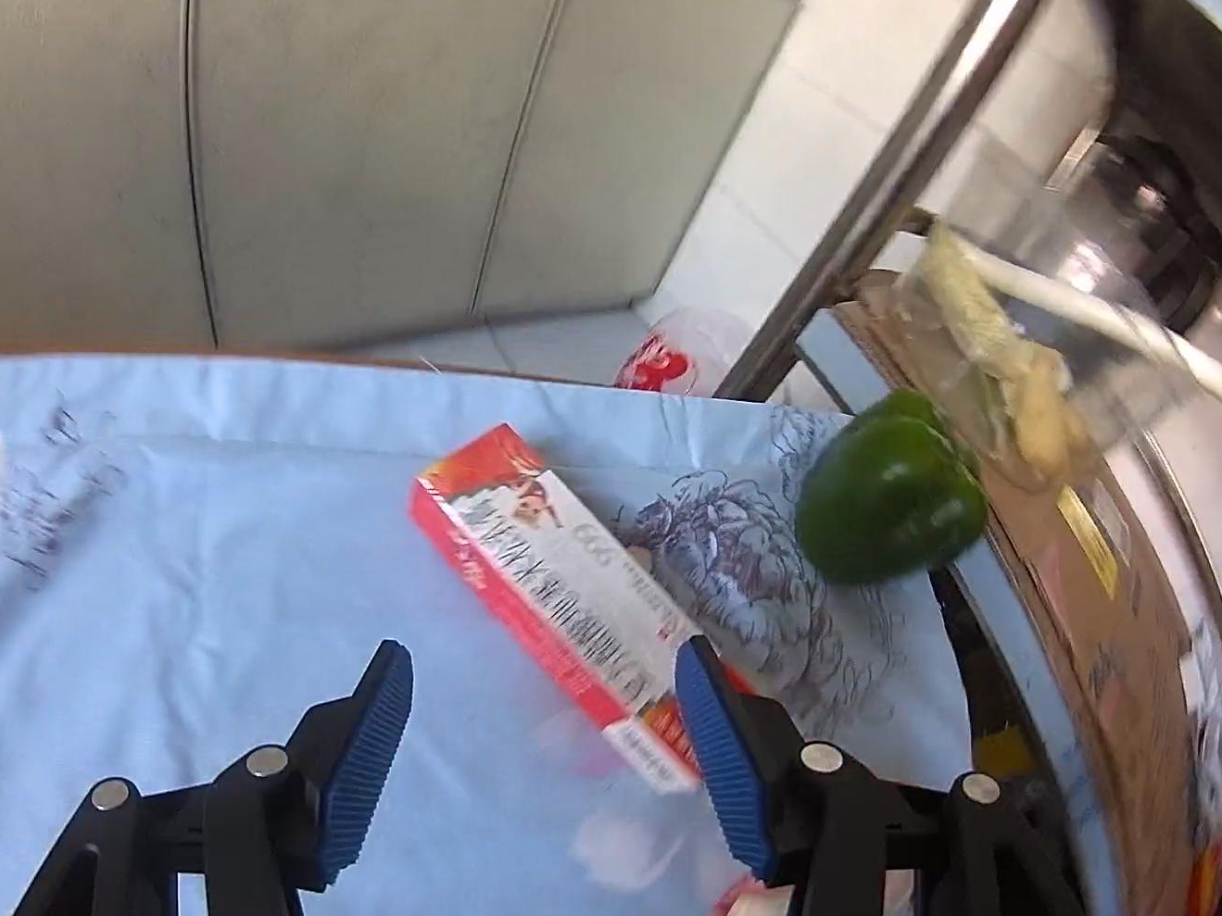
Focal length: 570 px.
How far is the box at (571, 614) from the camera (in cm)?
19.3
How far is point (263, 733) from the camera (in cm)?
15.2
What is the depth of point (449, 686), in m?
0.179
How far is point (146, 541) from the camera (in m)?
0.166
